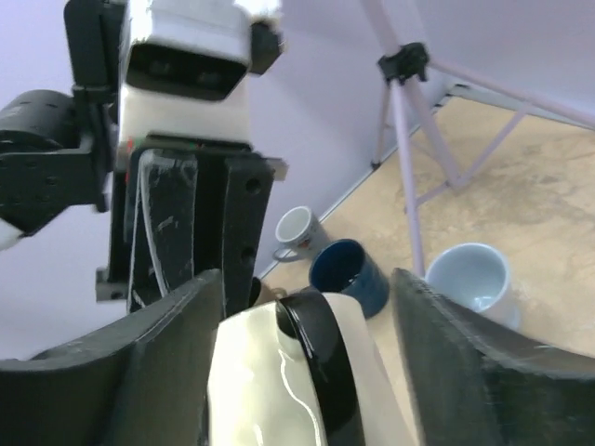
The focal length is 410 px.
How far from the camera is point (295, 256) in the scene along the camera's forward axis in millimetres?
699

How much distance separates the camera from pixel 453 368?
0.301 feet

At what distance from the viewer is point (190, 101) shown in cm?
17.6

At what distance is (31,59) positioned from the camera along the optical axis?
52.5 cm

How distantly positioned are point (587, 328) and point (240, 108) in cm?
42.1

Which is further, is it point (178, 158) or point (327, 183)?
point (327, 183)

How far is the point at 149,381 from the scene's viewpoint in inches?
3.34

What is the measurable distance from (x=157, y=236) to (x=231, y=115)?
0.063 m

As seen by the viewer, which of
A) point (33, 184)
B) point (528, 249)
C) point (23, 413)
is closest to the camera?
point (23, 413)

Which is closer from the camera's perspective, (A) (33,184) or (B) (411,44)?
(A) (33,184)

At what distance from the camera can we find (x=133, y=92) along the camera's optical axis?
0.549 ft

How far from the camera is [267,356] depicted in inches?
6.18

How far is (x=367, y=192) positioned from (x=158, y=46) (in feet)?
2.014

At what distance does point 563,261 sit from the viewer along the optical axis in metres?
0.455

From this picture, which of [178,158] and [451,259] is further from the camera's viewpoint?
[451,259]

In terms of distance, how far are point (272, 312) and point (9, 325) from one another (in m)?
0.691

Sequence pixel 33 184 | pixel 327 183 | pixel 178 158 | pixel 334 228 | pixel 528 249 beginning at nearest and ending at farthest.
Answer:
pixel 178 158, pixel 33 184, pixel 528 249, pixel 334 228, pixel 327 183

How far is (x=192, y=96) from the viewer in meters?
0.173

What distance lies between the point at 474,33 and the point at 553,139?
0.705 feet

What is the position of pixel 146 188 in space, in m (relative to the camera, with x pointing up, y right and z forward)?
(0.014, -0.060, 0.163)

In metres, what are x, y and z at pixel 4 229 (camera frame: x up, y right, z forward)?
(-0.004, -0.179, 0.249)

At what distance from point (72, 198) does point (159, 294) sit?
9.7 centimetres

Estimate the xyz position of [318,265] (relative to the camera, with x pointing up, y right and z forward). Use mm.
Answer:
(-60, 30, 573)
